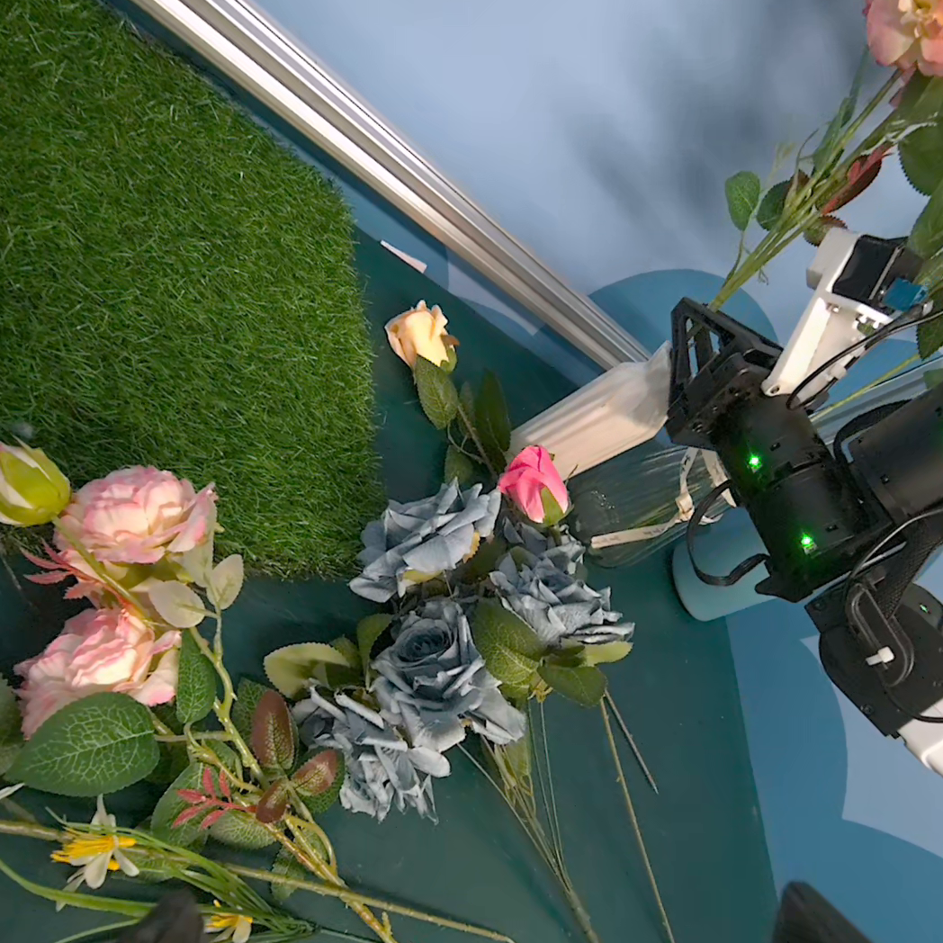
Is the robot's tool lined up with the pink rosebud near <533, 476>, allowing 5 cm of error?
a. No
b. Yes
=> a
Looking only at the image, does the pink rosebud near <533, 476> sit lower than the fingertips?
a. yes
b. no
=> b
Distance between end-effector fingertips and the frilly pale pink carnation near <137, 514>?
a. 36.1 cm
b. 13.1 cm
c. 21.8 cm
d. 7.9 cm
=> c
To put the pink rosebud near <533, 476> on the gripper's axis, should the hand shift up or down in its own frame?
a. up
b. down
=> b
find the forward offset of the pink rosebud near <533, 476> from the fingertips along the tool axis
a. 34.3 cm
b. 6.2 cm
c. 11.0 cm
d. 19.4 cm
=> a
